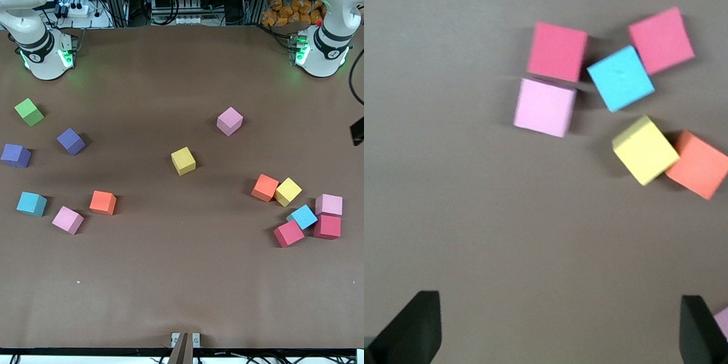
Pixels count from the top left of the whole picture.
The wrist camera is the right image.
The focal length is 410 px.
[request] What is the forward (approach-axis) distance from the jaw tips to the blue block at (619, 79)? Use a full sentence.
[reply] In the gripper's forward direction, the gap from the tips to the blue block at (619, 79) measures 33.6 centimeters.
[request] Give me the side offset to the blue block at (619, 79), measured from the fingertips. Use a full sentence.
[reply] The left/right gap between the gripper fingers and the blue block at (619, 79) measures 4.9 centimeters right.
